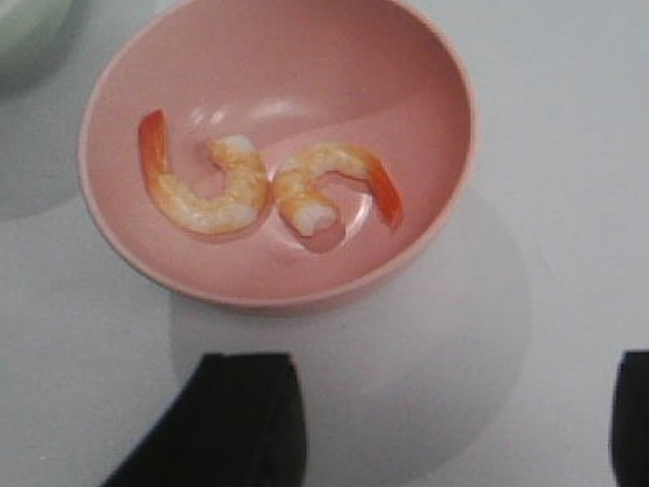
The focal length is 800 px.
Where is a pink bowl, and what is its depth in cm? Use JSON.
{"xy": [289, 61], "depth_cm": 32.7}
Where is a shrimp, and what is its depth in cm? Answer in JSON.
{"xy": [223, 213], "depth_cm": 30.9}
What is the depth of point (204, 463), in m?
0.09
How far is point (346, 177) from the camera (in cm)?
32.3
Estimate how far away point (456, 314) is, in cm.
30.8
